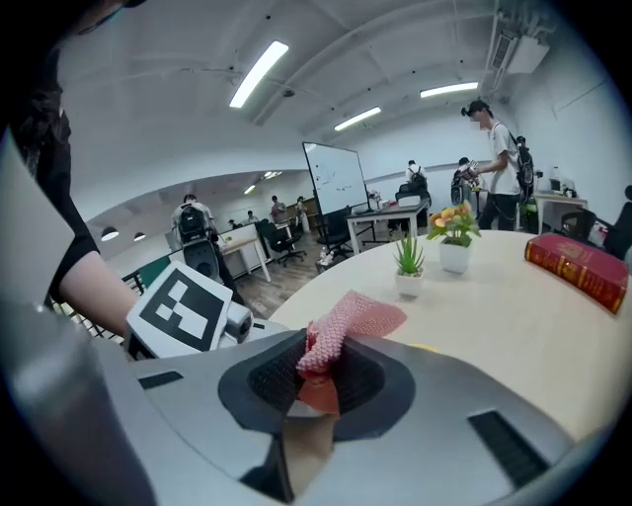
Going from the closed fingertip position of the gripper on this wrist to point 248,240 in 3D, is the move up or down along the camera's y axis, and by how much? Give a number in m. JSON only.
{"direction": "up", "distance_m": 0.291}

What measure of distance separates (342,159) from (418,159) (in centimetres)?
281.7

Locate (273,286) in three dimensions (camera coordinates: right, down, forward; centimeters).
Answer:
(-73.5, 47.9, 231.5)

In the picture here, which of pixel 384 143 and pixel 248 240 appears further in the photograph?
pixel 384 143

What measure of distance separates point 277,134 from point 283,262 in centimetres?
347.3

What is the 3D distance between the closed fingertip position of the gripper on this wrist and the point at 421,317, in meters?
0.207

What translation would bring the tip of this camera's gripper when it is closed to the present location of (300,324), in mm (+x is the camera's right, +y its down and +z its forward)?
(-29, 81, 171)

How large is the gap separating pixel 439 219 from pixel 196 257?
1.720 m

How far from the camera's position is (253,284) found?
255.4 cm

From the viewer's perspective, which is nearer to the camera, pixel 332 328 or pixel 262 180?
pixel 332 328

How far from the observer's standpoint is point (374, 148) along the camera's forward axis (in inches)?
145.72

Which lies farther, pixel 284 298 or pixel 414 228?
pixel 284 298

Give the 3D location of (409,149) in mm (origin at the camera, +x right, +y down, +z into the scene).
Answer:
(2440, -2882, 3187)

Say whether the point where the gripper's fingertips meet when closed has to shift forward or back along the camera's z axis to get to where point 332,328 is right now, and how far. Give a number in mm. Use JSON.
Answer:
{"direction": "back", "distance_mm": 23}

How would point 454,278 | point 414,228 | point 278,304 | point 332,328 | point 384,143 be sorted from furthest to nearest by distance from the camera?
point 384,143 → point 278,304 → point 414,228 → point 454,278 → point 332,328

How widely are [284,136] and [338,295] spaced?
15.706 feet

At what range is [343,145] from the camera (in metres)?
4.199

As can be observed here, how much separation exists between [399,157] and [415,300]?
4714mm

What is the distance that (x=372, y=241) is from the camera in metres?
2.777

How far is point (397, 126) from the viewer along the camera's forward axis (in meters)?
3.080

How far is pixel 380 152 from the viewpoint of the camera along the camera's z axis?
3.655 m

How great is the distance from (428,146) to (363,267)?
4639 millimetres

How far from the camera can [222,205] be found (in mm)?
3943

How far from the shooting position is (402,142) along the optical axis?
3.212m

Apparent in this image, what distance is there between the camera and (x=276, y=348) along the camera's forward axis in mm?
73

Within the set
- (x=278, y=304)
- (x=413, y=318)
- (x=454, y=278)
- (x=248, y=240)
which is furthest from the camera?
(x=248, y=240)

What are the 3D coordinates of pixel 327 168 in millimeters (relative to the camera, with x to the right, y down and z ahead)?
(110, -1157, 1810)
